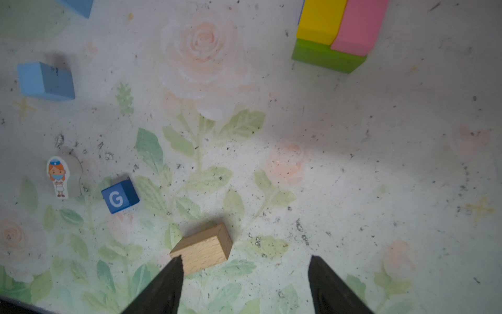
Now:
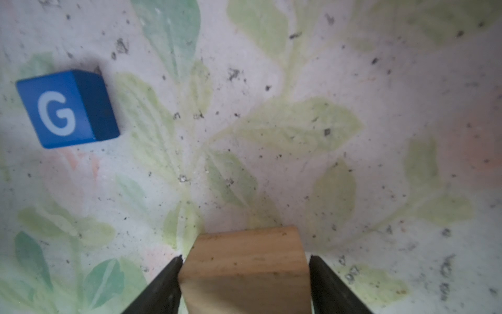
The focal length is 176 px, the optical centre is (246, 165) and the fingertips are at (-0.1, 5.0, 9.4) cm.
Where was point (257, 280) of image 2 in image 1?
[200, 246]
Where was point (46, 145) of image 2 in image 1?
[112, 212]
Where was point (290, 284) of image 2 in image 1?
[212, 244]
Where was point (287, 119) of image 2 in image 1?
[203, 177]
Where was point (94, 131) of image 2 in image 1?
[130, 202]
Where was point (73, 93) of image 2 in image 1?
[121, 190]
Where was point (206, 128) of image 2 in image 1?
[173, 189]
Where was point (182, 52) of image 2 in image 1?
[158, 163]
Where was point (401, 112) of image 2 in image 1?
[245, 163]
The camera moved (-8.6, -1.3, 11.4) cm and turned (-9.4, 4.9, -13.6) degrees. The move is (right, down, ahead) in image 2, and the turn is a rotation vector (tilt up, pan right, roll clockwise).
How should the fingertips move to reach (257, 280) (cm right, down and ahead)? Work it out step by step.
Match in image 1: (200, 246)
Lens distortion: small
Corrected for the turn = (200, 246) rotated by (9.4, -4.9, 13.6) degrees = (172, 201)
Shift in x = 172 − 257 = -85 px
Pixels from centre = 172 − 246 = -74 px
Depth = (focal length × move right − pixels from centre × move ahead) / shift = (176 × (-8.6) − (-74) × 11.4) / (-85) = (-1513.6 − (-843.6)) / (-85) = -670 / (-85) = 7.9 cm
Right of the camera ≈ 0.5 cm
Down from the camera ≈ 4.8 cm
From the fingertips = (right, down, depth) − fingertips = (0.5, 4.8, 7.9) − (-0.1, 5.0, 9.4) = (0.6, -0.2, -1.5) cm
Between the fingers? yes
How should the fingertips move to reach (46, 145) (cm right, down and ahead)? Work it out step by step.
Match in image 1: (112, 212)
Lens distortion: small
Corrected for the turn = (112, 212) rotated by (9.4, -4.9, 13.6) degrees = (85, 149)
Shift in x = 85 − 46 = 39 px
Pixels from centre = 85 − 246 = -161 px
Depth = (focal length × move right − pixels from centre × move ahead) / shift = (176 × (-8.6) − (-161) × 11.4) / 39 = (-1513.6 − (-1835.4)) / 39 = 321.8 / 39 = 8.3 cm
Right of the camera = (x − centre x) × depth / focal length = (46 − 246) × 8.3 / 176 = -9.4 cm
Down from the camera = (y − centre y) × depth / focal length = (145 − 165) × 8.3 / 176 = -0.9 cm
From the fingertips = (right, down, depth) − fingertips = (-9.4, -0.9, 8.3) − (-0.1, 5.0, 9.4) = (-9.3, -5.9, -1.1) cm
Between the fingers? no
